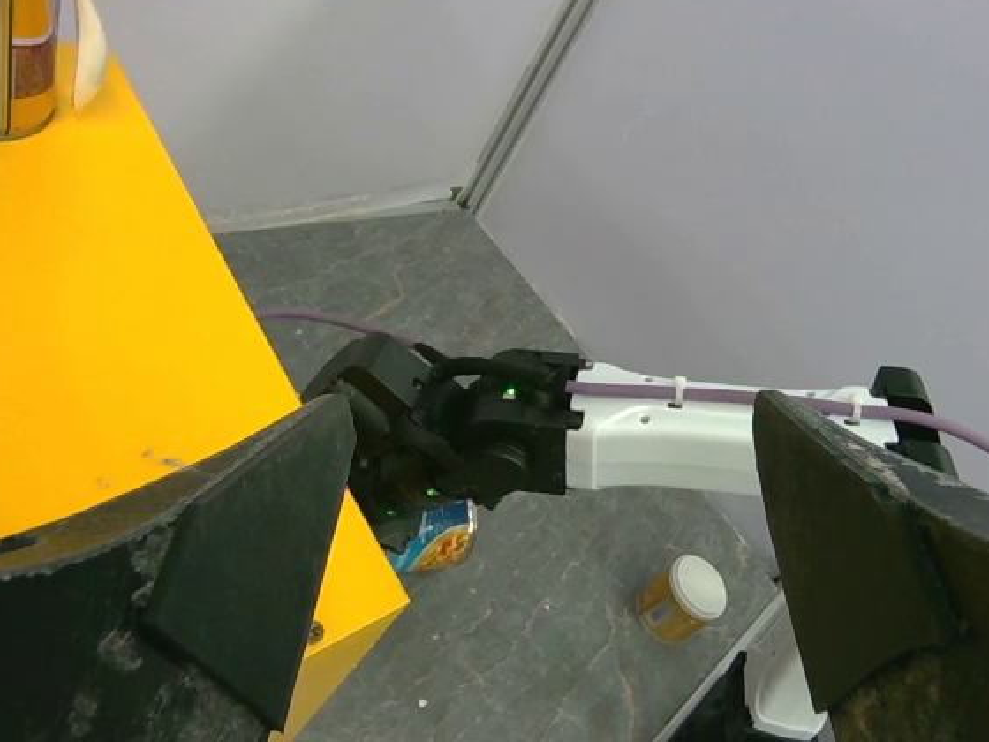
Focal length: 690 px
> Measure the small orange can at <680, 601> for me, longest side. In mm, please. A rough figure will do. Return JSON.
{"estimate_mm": 93}
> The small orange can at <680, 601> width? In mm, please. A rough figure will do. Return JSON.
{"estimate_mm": 65}
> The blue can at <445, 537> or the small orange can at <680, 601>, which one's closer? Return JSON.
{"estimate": "blue can"}
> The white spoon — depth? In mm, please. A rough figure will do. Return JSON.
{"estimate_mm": 308}
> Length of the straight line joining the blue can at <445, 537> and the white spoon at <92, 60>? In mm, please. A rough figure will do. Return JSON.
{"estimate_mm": 420}
